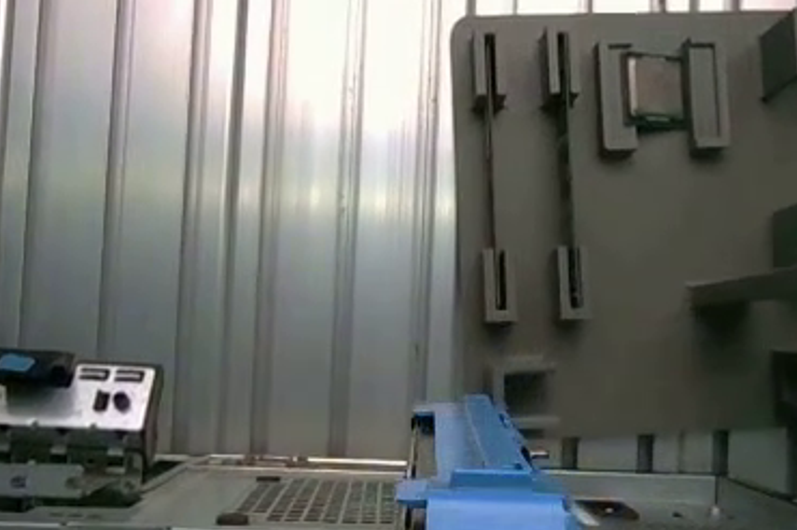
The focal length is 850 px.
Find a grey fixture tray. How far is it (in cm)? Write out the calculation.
Location: (675, 261)
Edges: (673, 15), (688, 430)
Apparent size = √((688 - 673)² + (430 - 15)²) = 415 px
Real size ≈ 21.6 cm
Distance from the camera = focal length · real size / apparent size = 850 · 21.6 / 415 = 44.2 cm
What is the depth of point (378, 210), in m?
0.440
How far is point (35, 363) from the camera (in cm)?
29.4
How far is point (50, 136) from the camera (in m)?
0.434
